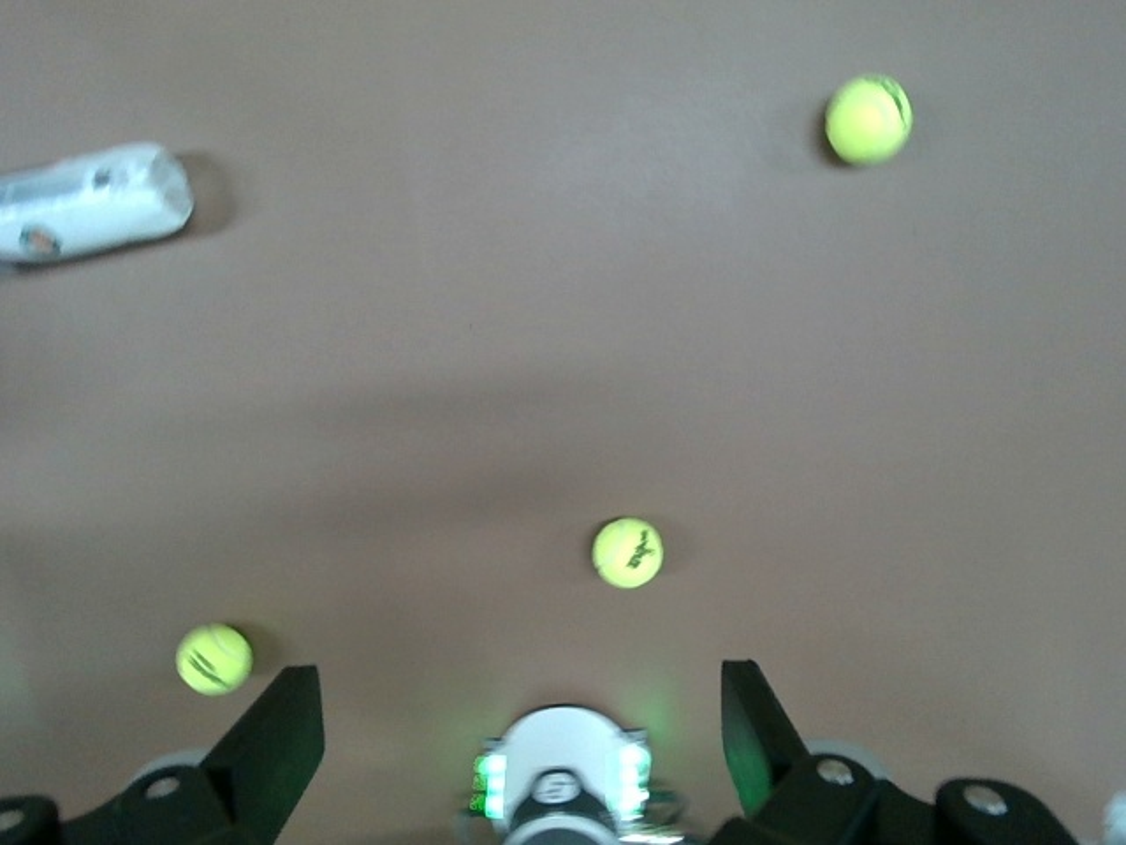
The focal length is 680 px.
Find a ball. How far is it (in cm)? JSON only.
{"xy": [870, 118], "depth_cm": 56.6}
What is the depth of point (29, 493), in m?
0.727
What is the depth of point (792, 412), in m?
0.690
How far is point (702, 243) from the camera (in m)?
0.649
